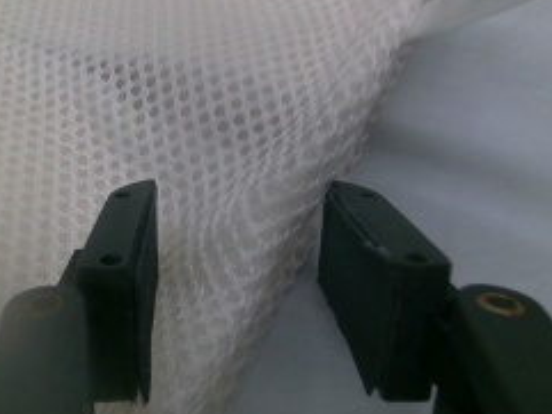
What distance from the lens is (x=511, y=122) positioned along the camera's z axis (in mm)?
142

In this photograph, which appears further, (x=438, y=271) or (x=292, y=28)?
(x=292, y=28)

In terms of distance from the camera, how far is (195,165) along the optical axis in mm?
124

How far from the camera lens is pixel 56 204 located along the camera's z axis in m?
0.12

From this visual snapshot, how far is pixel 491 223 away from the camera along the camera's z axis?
0.424ft

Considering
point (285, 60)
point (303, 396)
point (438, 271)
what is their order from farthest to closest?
point (285, 60) > point (303, 396) > point (438, 271)

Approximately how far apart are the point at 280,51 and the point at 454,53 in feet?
0.16

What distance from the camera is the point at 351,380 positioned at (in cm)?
11.4

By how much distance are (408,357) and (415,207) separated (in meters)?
0.06

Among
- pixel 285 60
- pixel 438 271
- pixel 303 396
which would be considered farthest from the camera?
pixel 285 60

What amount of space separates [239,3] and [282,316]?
10.9 cm

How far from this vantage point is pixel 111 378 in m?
0.07

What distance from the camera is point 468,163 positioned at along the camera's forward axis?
0.14 m

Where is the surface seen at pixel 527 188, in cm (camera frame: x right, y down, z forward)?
(6.1, -0.5, 13.3)

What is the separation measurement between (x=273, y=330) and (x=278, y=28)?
0.317ft

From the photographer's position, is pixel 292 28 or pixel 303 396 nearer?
pixel 303 396

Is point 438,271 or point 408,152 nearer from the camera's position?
point 438,271

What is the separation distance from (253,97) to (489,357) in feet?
0.29

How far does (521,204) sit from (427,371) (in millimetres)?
69

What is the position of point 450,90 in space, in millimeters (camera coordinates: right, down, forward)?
(47, -33, 146)

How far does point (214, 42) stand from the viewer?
0.15 meters

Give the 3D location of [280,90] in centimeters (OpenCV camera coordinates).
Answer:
(0.1, -3.1, 13.5)

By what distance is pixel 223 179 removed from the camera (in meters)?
0.12
